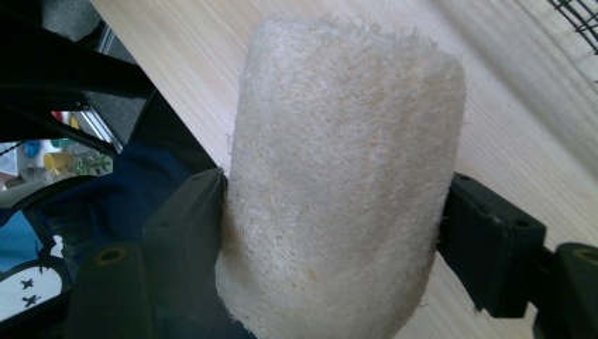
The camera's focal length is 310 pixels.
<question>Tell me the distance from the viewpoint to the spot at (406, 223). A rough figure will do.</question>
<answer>~3 inches</answer>
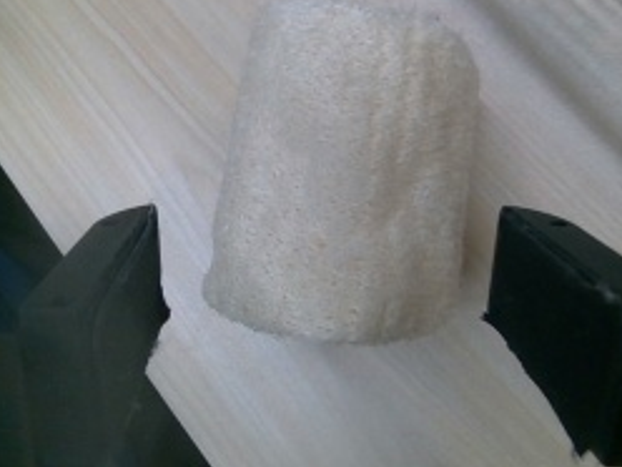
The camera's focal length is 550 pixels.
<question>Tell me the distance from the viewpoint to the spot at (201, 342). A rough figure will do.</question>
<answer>~8 inches</answer>
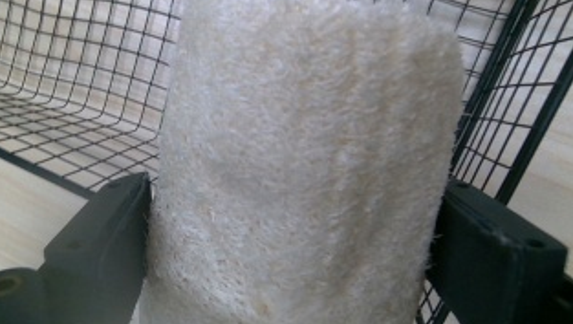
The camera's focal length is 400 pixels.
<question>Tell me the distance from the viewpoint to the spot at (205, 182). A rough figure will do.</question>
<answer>~3 inches</answer>
